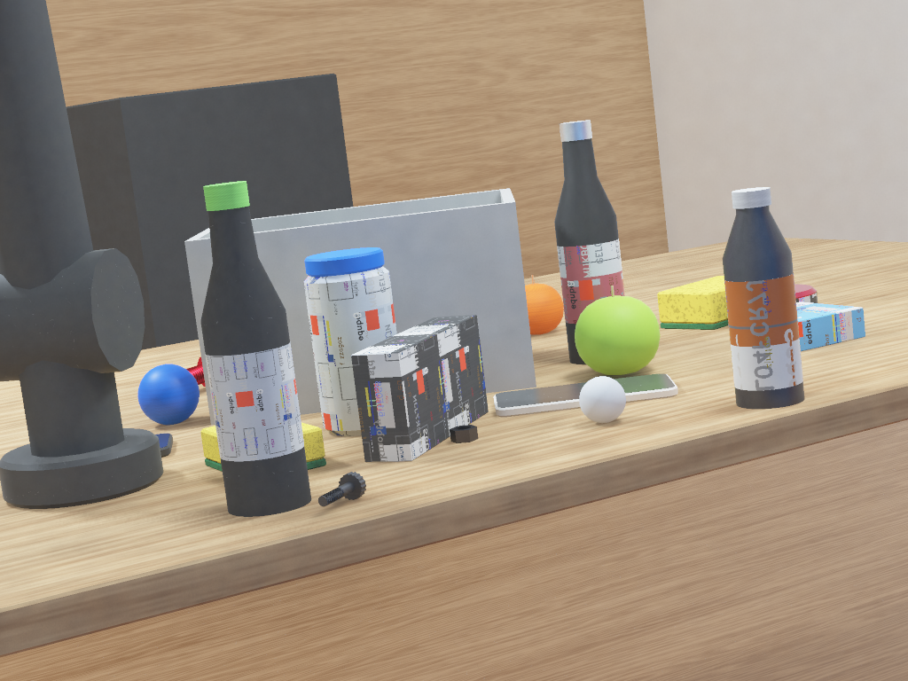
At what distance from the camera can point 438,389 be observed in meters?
1.335

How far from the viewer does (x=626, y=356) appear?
4.920 feet

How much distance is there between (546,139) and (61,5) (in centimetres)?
187.9

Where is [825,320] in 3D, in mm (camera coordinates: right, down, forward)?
(345, -19, 1551)

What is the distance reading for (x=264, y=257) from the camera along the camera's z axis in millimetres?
1507

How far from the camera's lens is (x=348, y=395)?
1392 millimetres

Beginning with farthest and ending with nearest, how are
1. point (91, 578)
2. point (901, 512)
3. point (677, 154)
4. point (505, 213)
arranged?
1. point (677, 154)
2. point (901, 512)
3. point (505, 213)
4. point (91, 578)

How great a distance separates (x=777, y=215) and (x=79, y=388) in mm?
4882

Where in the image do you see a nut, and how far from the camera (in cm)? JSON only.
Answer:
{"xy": [464, 434], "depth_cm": 132.3}

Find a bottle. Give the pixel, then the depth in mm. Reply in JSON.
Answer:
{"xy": [584, 231], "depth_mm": 1585}

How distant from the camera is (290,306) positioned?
4.965ft

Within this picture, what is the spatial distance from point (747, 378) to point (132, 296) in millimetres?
489

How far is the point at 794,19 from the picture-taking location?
5696mm

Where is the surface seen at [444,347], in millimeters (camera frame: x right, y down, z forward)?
(-8, 5, 1352)

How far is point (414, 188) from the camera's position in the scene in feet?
18.541

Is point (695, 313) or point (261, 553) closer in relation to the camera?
point (261, 553)

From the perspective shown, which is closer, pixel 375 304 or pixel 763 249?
pixel 763 249

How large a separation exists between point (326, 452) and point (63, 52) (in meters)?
3.781

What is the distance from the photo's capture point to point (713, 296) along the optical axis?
1.716 m
